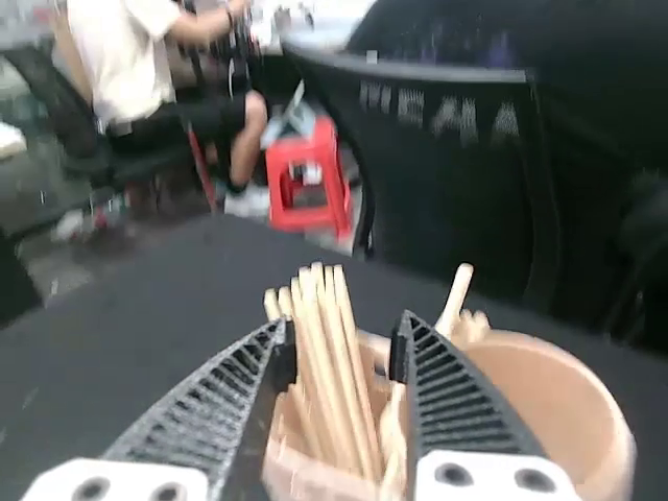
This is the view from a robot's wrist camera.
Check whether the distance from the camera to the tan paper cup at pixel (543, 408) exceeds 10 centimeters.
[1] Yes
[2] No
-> 1
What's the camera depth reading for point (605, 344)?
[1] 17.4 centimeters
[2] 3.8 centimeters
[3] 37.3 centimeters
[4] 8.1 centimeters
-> 3
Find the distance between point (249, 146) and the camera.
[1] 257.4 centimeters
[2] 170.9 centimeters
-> 2
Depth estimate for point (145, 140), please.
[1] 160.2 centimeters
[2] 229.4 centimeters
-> 1
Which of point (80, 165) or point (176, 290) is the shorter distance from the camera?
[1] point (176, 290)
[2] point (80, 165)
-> 1
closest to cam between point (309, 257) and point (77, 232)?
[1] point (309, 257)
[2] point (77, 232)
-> 1
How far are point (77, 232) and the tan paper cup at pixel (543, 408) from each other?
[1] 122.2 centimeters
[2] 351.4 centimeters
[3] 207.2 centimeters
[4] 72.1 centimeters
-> 3
